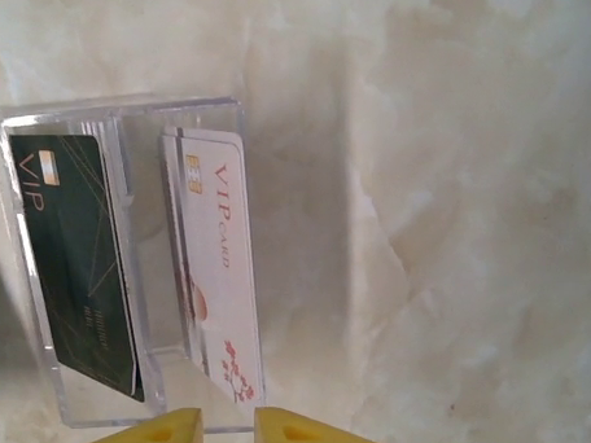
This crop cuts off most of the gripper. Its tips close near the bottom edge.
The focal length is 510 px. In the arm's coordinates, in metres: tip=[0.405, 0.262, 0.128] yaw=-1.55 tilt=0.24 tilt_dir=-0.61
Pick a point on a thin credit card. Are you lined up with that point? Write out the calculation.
Thin credit card: pixel (61, 175)
Spot straight below the gripper: (193, 287)
Offset right in the image ≈ -0.040 m
Offset up in the image ≈ 0.037 m
Image right, in the arm's axes = (cos(yaw), sin(yaw)) = (cos(-1.55), sin(-1.55)) = (0.021, -1.000)
Image up, in the arm's axes = (-sin(yaw), cos(yaw)) = (1.000, 0.021)
Move = offset right · image right + offset up · image up = -0.040 · (0.021, -1.000) + 0.037 · (1.000, 0.021) = (0.036, 0.041) m
Target = tip + move = (0.405, 0.262) + (0.036, 0.041) = (0.441, 0.303) m
Distance to move = √(0.036² + 0.041²) = 0.055 m
Lined up (within 0.02 m)? 0.055 ≥ 0.02, so no
